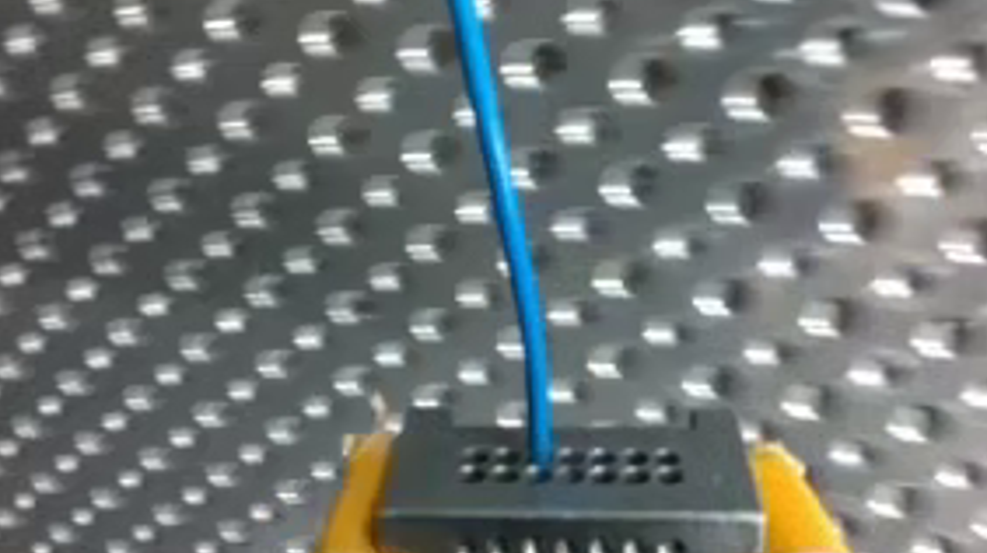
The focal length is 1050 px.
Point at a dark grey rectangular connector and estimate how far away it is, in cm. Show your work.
Location: (642, 512)
Endpoints: (386, 497), (757, 497)
Span in the image = 757 - 386 = 371 px
Physical span ≈ 4.0 cm
Distance from the camera = focal length · physical span / span in the image = 1050 · 4.0 / 371 = 11.3 cm
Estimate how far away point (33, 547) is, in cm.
31.9
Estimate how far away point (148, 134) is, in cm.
22.1
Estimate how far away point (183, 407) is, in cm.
26.3
